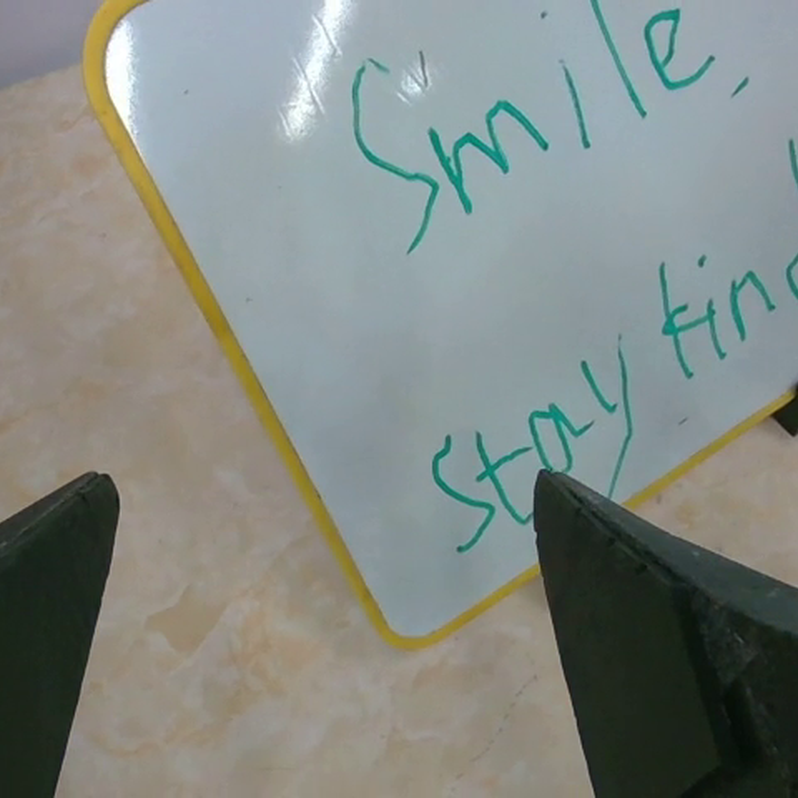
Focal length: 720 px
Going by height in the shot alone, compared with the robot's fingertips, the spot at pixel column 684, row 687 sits lower.
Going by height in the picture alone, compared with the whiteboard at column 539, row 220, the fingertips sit lower.
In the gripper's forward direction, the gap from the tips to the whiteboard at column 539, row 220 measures 5.8 in.
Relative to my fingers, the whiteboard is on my right.
